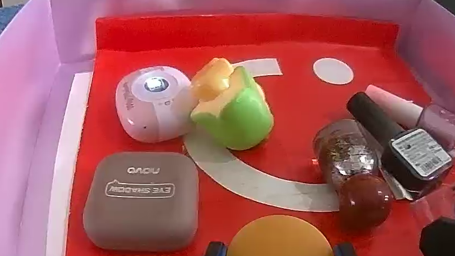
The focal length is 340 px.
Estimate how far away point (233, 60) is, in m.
0.246
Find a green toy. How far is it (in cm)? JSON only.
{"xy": [233, 112], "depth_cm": 16.0}
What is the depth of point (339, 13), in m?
0.263
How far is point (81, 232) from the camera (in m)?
0.134
